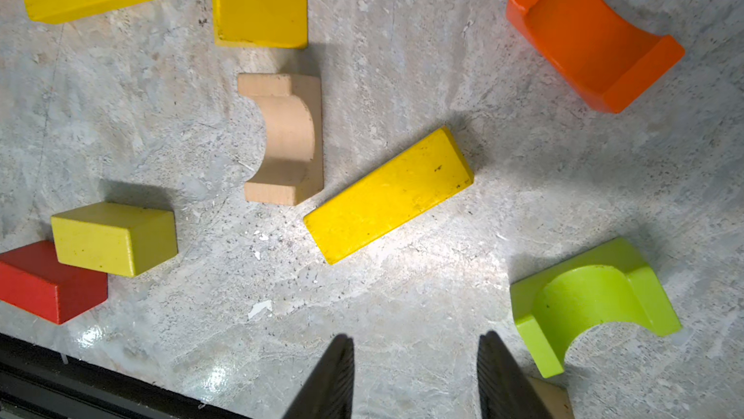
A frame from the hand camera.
Prompt: Give the depth of the long yellow block located at [430, 173] relative to the camera.
Response: The camera is 16.0 cm from the long yellow block located at [430, 173].

Prompt: Give the true size of the long yellow block located at [430, 173] along its longest axis.
Response: It's 8.9 cm long.

Prompt: Ignore everything else; how wide is the long yellow block located at [430, 173]?
Response: Best guess: 2.9 cm.

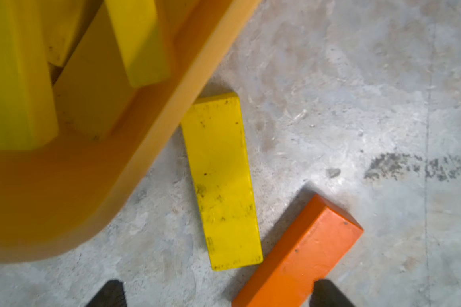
Prompt: Give the depth of the orange-yellow tub relative to the camera.
Response: The camera is 10.2 cm from the orange-yellow tub.

Prompt: Give the true size of the yellow brick located at [212, 122] along its longest axis.
Response: It's 9.0 cm long.

Prompt: Ignore everything else; how wide is the yellow brick located at [212, 122]?
Response: Best guess: 2.8 cm.

